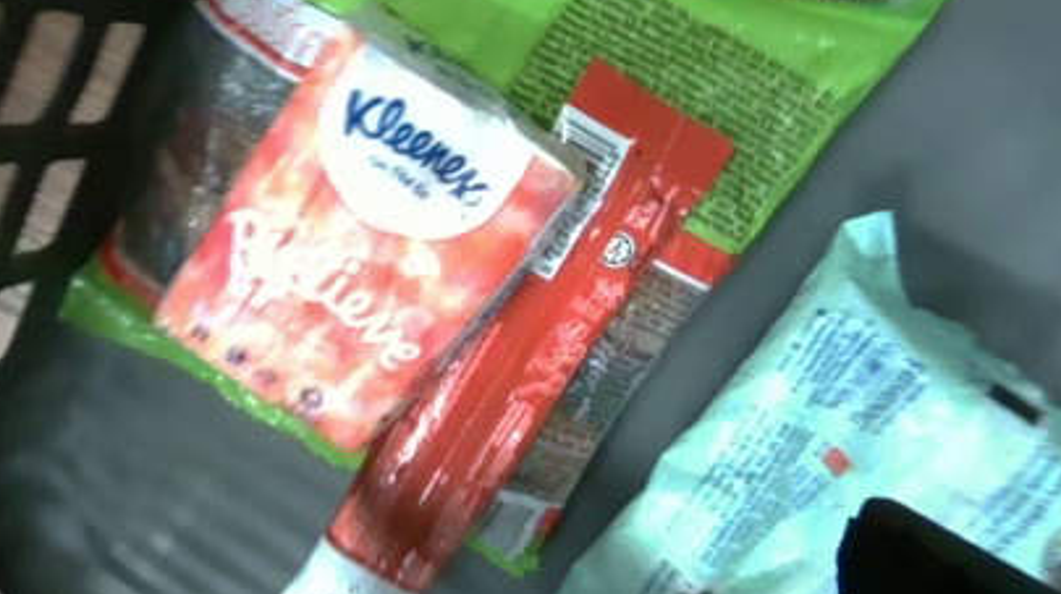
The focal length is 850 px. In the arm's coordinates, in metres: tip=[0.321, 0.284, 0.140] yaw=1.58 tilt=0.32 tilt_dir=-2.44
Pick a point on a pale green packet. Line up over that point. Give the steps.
Pale green packet: at (839, 480)
Where the gripper would land: (504, 324)
Error right in the image ≈ 0.072 m
Error up in the image ≈ -0.034 m
Image right, in the arm's axes = (cos(yaw), sin(yaw)) = (cos(1.58), sin(1.58)) = (-0.009, 1.000)
Image up, in the arm's axes = (-sin(yaw), cos(yaw)) = (-1.000, -0.009)
Move = error right × image right + error up × image up = 0.072 × (-0.009, 1.000) + (-0.034) × (-1.000, -0.009) = (0.033, 0.072) m
Goal = tip + move = (0.321, 0.284) + (0.033, 0.072) = (0.354, 0.356) m
Distance to move = √(0.033² + 0.072²) = 0.079 m
Already lined up (within 0.02 m)? 0.079 ≥ 0.02, so no
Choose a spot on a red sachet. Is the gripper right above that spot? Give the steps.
Red sachet: at (485, 388)
Where the gripper would land: (504, 324)
Error right in the image ≈ -0.004 m
Error up in the image ≈ -0.016 m
Image right, in the arm's axes = (cos(yaw), sin(yaw)) = (cos(1.58), sin(1.58)) = (-0.009, 1.000)
Image up, in the arm's axes = (-sin(yaw), cos(yaw)) = (-1.000, -0.009)
Move = error right × image right + error up × image up = -0.004 × (-0.009, 1.000) + (-0.016) × (-1.000, -0.009) = (0.016, -0.004) m
Goal = tip + move = (0.321, 0.284) + (0.016, -0.004) = (0.337, 0.280) m
Distance to move = √(0.016² + (-0.004)²) = 0.016 m
Lined up (within 0.02 m)? 0.016 < 0.02, so yes
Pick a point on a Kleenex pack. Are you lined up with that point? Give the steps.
Kleenex pack: at (370, 218)
Where the gripper would land: (504, 324)
Error right in the image ≈ -0.022 m
Error up in the image ≈ 0.026 m
Image right, in the arm's axes = (cos(yaw), sin(yaw)) = (cos(1.58), sin(1.58)) = (-0.009, 1.000)
Image up, in the arm's axes = (-sin(yaw), cos(yaw)) = (-1.000, -0.009)
Move = error right × image right + error up × image up = -0.022 × (-0.009, 1.000) + 0.026 × (-1.000, -0.009) = (-0.026, -0.022) m
Goal = tip + move = (0.321, 0.284) + (-0.026, -0.022) = (0.295, 0.262) m
Distance to move = √((-0.026)² + (-0.022)²) = 0.034 m
Lined up (within 0.02 m)? 0.034 ≥ 0.02, so no
